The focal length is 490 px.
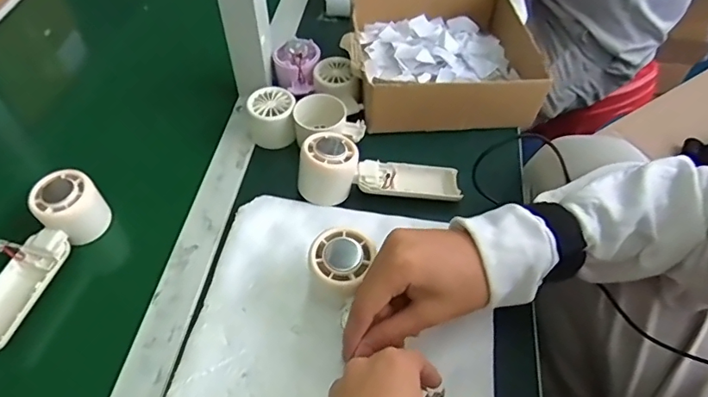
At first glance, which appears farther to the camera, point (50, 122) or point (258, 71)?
point (50, 122)

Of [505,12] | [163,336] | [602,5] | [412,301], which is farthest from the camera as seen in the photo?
[602,5]

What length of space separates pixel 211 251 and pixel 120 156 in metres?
0.418

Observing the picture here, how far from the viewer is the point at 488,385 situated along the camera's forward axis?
394mm

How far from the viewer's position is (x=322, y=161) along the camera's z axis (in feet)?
1.531

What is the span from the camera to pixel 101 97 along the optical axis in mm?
762

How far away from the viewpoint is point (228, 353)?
40.1 cm

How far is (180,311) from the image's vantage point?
0.432 meters

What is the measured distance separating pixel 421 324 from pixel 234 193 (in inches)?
9.86

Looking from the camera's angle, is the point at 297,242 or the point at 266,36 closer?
the point at 297,242

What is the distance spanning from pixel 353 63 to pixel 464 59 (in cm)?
15.2

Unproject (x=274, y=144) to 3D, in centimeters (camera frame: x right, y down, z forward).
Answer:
(-9.0, -6.1, 55.3)

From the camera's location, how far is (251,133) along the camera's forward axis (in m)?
0.555

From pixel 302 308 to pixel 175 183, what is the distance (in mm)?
479

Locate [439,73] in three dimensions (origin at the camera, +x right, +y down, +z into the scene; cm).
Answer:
(10.0, -14.7, 58.4)

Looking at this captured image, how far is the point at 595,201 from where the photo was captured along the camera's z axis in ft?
1.241

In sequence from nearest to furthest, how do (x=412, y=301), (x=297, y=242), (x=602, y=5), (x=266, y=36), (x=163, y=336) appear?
(x=412, y=301), (x=163, y=336), (x=297, y=242), (x=266, y=36), (x=602, y=5)

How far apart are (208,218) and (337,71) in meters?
0.224

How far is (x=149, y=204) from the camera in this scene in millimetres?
813

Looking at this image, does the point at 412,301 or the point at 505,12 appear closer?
the point at 412,301

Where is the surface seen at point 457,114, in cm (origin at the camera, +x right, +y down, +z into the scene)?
(11.5, -9.3, 55.6)

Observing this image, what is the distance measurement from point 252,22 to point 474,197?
297 mm

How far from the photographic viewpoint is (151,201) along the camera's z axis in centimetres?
81.3
